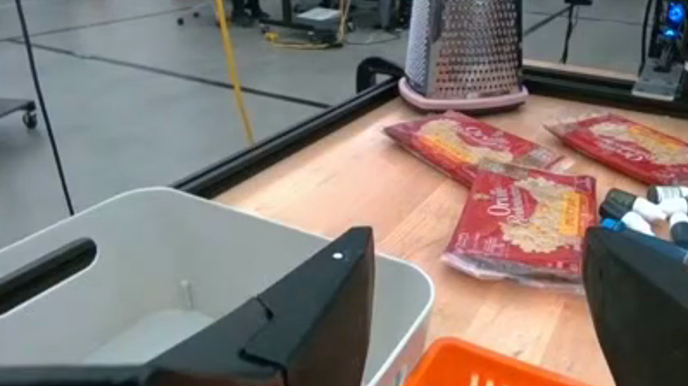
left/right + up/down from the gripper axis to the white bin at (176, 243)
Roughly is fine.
Left by 15 cm, down by 10 cm.
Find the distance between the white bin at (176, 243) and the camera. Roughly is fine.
Around 32 cm.
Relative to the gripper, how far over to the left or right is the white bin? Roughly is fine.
Left by 15 cm.
